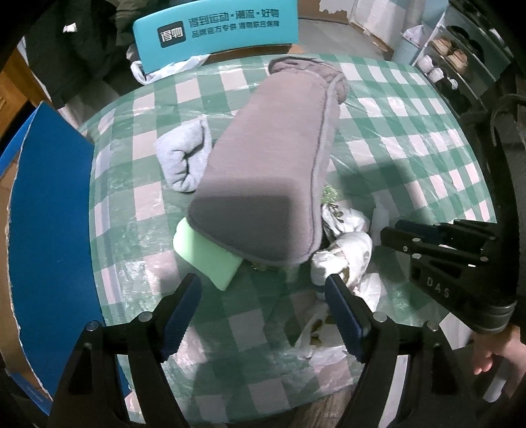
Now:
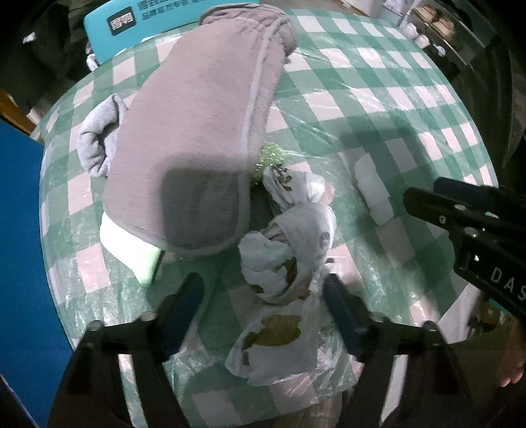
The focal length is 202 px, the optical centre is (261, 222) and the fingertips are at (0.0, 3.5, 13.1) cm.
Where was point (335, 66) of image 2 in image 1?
[370, 115]
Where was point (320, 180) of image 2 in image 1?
[360, 215]
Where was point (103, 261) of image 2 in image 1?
[176, 267]
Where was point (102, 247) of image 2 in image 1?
[175, 254]
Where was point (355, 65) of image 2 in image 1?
[385, 114]
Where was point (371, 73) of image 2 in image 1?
[396, 122]
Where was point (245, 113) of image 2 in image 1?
[316, 161]
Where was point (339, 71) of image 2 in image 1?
[372, 120]
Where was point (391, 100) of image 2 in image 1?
[411, 147]
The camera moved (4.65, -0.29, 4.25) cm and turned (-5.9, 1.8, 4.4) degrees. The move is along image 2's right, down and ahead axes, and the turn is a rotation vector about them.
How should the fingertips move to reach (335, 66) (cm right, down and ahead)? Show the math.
Match in image 1: (370, 115)
Lens distortion: too large to triangulate
Depth ≈ 16.8 cm
Right of the camera ≈ 8.4 cm
Down from the camera ≈ -17.8 cm
Offset = (right, down, depth) - fingertips = (8.4, -17.8, 16.8) - (0.0, 3.5, 13.1) = (8.4, -21.3, 3.7) cm
Between the fingers? no
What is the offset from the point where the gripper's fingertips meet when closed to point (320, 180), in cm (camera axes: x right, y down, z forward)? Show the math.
Match in image 1: (360, 215)
Lens distortion: too large to triangulate
Depth ≈ 12.2 cm
Right of the camera ≈ 3.7 cm
Down from the camera ≈ -2.6 cm
Offset = (right, down, depth) - fingertips = (3.7, -2.6, 12.2) - (0.0, 3.5, 13.1) = (3.7, -6.1, -0.9) cm
Between the fingers? no
